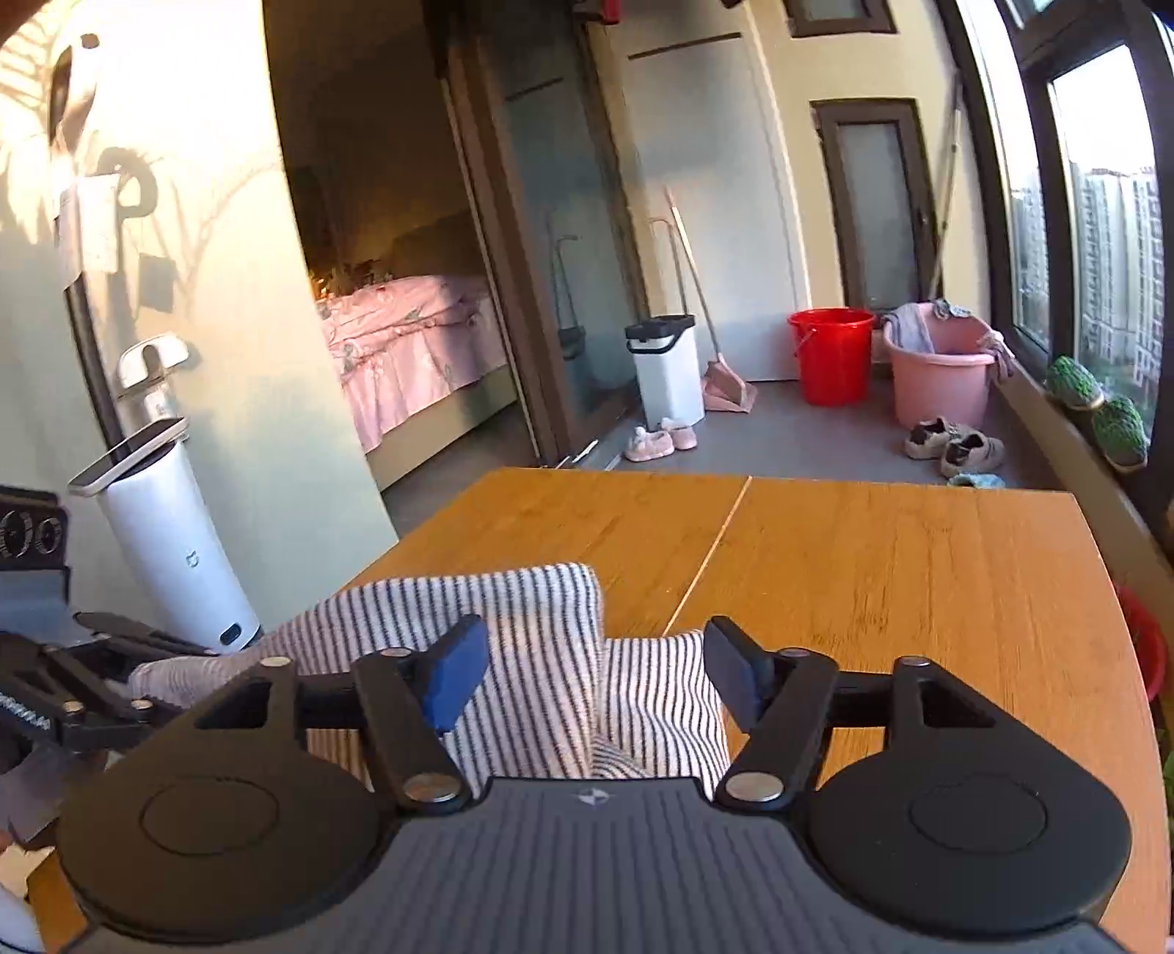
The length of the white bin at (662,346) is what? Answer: 0.35 m
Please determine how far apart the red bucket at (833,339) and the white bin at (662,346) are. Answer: 0.62 m
